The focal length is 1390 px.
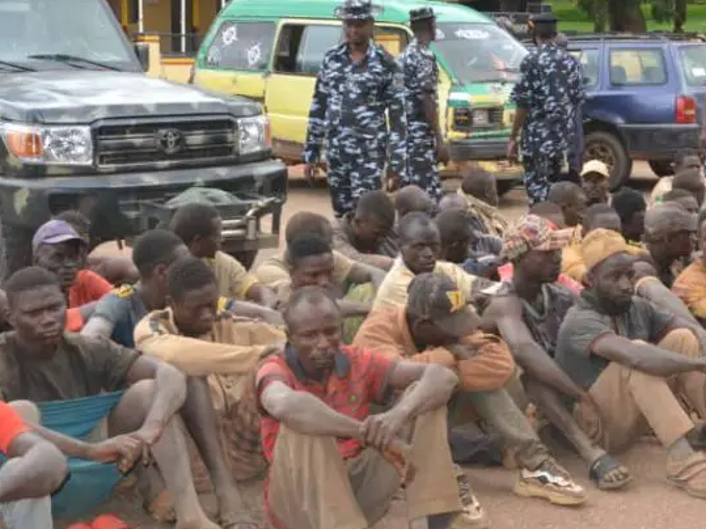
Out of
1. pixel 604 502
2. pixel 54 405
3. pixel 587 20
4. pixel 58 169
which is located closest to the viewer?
pixel 54 405

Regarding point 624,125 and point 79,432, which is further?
point 624,125

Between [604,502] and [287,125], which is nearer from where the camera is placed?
[604,502]

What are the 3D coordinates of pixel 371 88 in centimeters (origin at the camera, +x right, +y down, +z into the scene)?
(12, -117, 929)

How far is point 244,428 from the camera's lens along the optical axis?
5524 mm

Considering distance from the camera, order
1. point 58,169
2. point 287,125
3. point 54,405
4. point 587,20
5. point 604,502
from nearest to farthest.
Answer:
point 54,405, point 604,502, point 58,169, point 287,125, point 587,20

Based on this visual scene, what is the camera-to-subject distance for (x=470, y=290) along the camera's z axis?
6.00m

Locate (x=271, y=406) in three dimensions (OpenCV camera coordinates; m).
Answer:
(-0.26, 0.46, 4.45)

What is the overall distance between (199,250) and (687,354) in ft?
7.23

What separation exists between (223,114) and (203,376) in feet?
12.8

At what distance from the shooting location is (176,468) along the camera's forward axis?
482 centimetres

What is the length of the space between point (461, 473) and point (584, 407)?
29.3 inches

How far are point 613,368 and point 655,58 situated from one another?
949 centimetres

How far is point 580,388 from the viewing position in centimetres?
567

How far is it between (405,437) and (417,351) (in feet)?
2.50

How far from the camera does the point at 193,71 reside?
50.6 feet

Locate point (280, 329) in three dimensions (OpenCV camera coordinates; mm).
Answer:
(-287, 258, 5534)

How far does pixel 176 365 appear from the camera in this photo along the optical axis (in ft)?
16.4

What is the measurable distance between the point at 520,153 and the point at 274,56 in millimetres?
3746

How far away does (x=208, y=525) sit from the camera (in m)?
4.78

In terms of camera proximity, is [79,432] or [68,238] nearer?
[79,432]

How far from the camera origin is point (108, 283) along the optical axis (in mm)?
6248

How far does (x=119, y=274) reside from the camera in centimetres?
659
